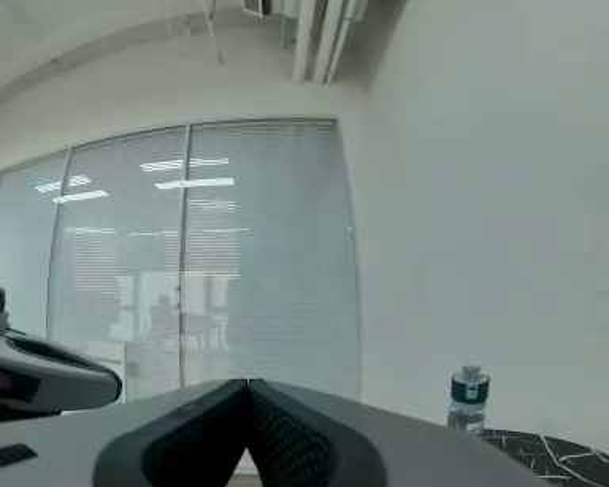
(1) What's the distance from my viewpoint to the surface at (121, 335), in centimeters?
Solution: 117.6 cm from the camera.
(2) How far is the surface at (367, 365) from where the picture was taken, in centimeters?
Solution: It's 133.4 cm away.
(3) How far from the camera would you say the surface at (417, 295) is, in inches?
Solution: It's 44.9 in away.
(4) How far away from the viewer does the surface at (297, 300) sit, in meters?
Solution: The camera is 1.406 m from the surface at (297, 300).
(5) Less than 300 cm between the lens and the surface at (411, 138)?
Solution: yes
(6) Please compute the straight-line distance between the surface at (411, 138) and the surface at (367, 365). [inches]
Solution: roughly 51.2 in
